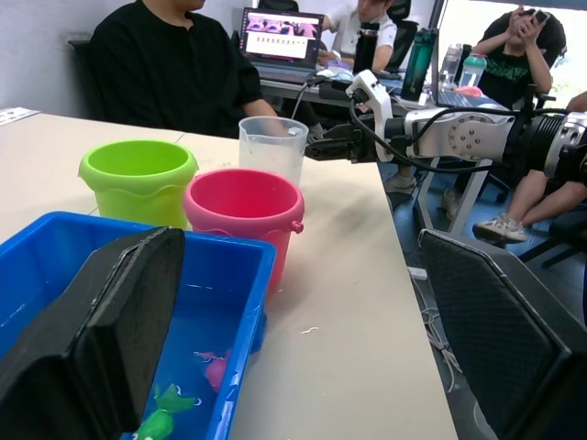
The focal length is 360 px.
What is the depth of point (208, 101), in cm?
105.7
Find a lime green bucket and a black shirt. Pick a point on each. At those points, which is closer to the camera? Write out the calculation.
Lime green bucket: at (148, 190), depth: about 34.8 cm
Black shirt: at (166, 75), depth: about 94.5 cm
Compare the depths: 34.8 < 94.5
Closer to the camera: lime green bucket
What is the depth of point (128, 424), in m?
0.067
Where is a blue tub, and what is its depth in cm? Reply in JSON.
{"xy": [35, 274], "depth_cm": 28.3}
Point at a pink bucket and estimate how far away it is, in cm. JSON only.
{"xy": [235, 202], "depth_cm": 38.6}
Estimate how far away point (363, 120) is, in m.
0.462
